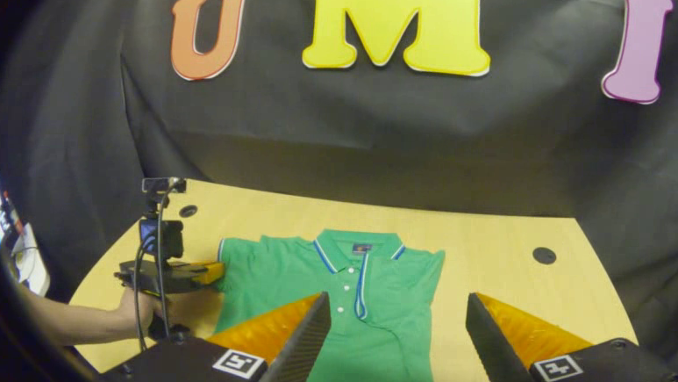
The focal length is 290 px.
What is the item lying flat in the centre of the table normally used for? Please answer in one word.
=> Clothing
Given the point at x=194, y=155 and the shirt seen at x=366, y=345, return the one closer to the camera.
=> The shirt seen at x=366, y=345
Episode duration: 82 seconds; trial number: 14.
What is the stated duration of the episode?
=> 82 seconds
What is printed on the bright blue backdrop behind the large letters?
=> The backdrop is black and appears plain.
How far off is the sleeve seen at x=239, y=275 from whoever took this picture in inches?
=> 19.2 inches
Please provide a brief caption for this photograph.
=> Grippers facing a polo shirt on a table
